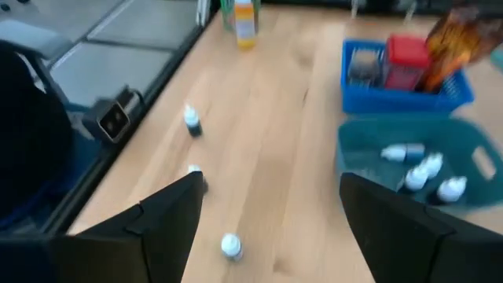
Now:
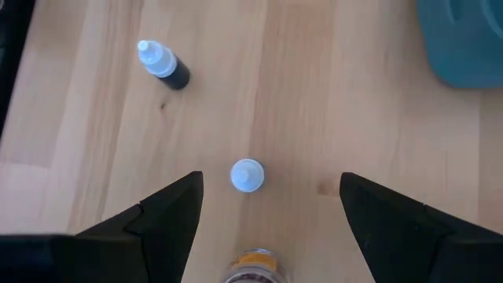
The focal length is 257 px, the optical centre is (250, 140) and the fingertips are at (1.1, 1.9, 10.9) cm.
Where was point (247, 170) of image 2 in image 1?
[231, 241]
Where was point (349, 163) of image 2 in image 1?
[294, 253]
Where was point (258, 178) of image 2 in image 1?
[237, 246]
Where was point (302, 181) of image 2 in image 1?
[265, 261]
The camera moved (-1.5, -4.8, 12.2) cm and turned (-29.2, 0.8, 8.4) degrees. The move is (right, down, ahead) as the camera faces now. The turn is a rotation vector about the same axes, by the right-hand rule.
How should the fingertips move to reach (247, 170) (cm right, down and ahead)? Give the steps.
Same point in image 1: (231, 241)
Lens distortion: small
Corrected for the turn = (231, 241) rotated by (29.2, -0.8, -8.4) degrees = (233, 107)
Shift in y = 107 - 170 = -63 px
Pixels from centre = 107 - 140 = -33 px
Depth = (focal length · move down - pixels from centre · move ahead) / shift = (257 · (-4.8) - (-33) · 12.2) / (-63) = (-1233.6 - (-402.6)) / (-63) = -831 / (-63) = 13.2 cm
Right of the camera = (x - centre x) · depth / focal length = (247 - 250) · 13.2 / 257 = -0.2 cm
Down from the camera = (y - centre y) · depth / focal length = (170 - 140) · 13.2 / 257 = 1.5 cm
From the fingertips = (right, down, depth) - fingertips = (-0.2, 1.5, 13.2) - (1.1, 1.9, 10.9) = (-1.3, -0.4, 2.3) cm
Between the fingers? no
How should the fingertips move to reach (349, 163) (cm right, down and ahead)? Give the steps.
Same point in image 1: (294, 253)
Lens distortion: small
Corrected for the turn = (294, 253) rotated by (29.2, -0.8, -8.4) degrees = (293, 109)
Shift in x = 293 - 349 = -56 px
Pixels from centre = 293 - 250 = 43 px
Depth = (focal length · move right - pixels from centre · move ahead) / shift = (257 · (-1.5) - 43 · 12.2) / (-56) = (-385.5 - 524.6) / (-56) = -910.1 / (-56) = 16.3 cm
Right of the camera = (x - centre x) · depth / focal length = (349 - 250) · 16.3 / 257 = 6.3 cm
Down from the camera = (y - centre y) · depth / focal length = (163 - 140) · 16.3 / 257 = 1.5 cm
From the fingertips = (right, down, depth) - fingertips = (6.3, 1.5, 16.3) - (1.1, 1.9, 10.9) = (5.2, -0.4, 5.4) cm
Between the fingers? no
